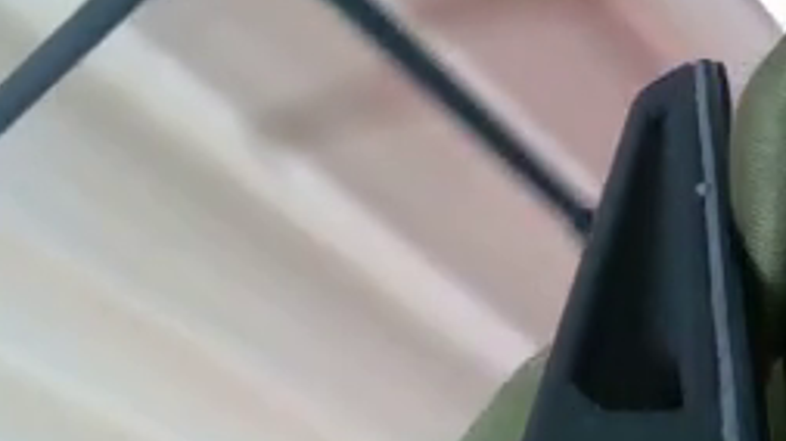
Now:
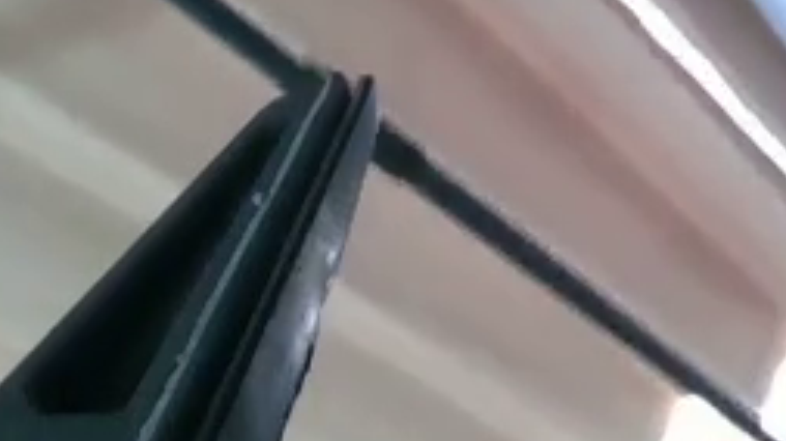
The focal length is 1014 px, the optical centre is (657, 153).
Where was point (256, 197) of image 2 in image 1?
on the gripper
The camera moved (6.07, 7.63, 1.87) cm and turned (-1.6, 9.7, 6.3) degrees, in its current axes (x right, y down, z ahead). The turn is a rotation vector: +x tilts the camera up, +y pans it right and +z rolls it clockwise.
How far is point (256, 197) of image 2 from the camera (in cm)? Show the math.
Match in image 1: it moves with the camera, so can't triangulate
Estimated depth ≈ 10.8 cm
